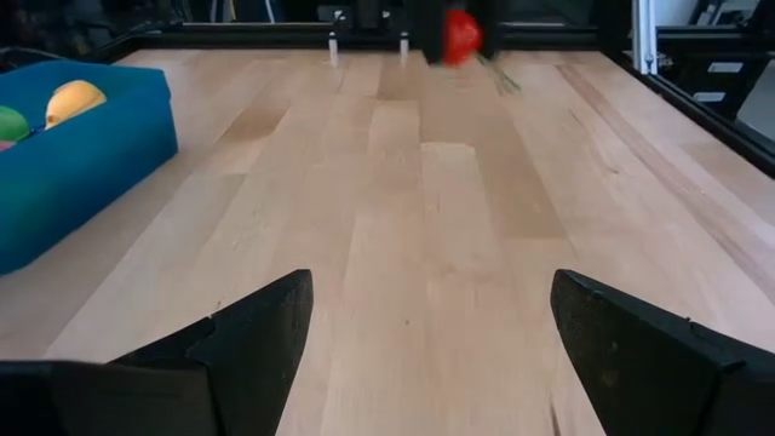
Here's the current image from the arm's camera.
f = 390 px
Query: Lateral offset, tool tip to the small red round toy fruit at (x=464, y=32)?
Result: 2.3cm right
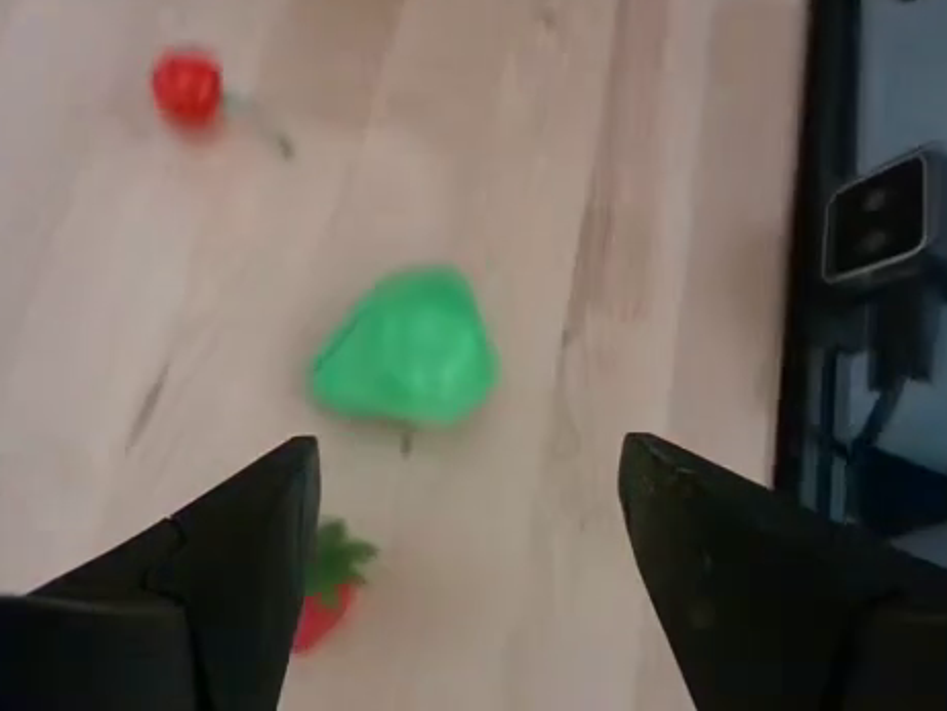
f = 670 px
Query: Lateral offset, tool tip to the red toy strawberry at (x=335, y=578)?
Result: 2.9cm left
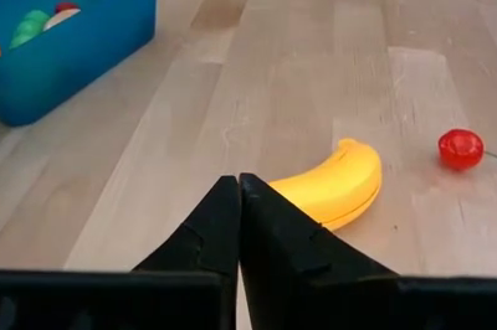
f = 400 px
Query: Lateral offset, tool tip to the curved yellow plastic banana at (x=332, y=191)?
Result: 6.3cm right
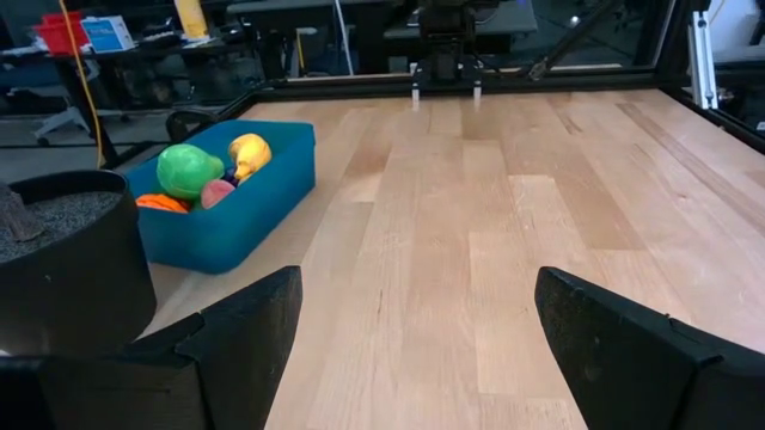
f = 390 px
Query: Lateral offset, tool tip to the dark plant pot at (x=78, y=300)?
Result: 20.4cm left
